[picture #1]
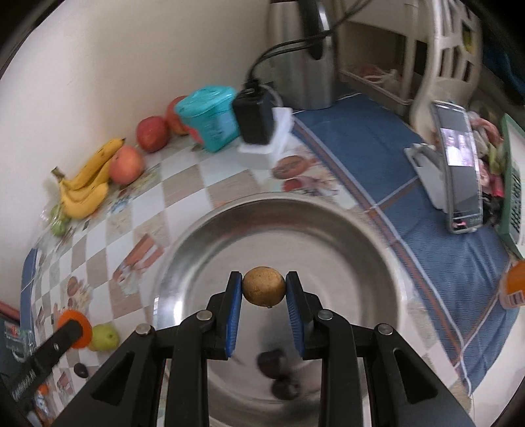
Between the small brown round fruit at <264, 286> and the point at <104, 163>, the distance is 42.6 centimeters.
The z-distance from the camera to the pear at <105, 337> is 16.2 centimeters.
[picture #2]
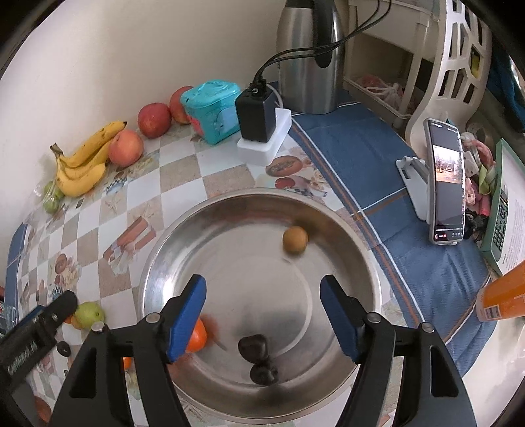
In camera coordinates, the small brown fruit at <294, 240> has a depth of 20.1 centimeters.
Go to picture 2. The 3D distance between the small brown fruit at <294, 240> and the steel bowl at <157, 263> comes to 14.7 centimeters.
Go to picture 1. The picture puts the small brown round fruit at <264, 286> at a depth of 10.9 centimeters.
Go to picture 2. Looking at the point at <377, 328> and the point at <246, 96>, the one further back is the point at <246, 96>.
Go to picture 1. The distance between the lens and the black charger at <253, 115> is 20.3 centimeters.
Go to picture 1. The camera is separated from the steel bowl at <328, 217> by 18.5 centimeters.
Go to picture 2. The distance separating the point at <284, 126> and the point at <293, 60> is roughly 13.4 centimeters.
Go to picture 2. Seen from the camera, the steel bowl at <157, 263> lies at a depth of 19.3 centimeters.
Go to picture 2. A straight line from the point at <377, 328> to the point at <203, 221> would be 19.4 centimeters long.
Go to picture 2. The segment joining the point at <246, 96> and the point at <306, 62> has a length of 16.6 centimeters.
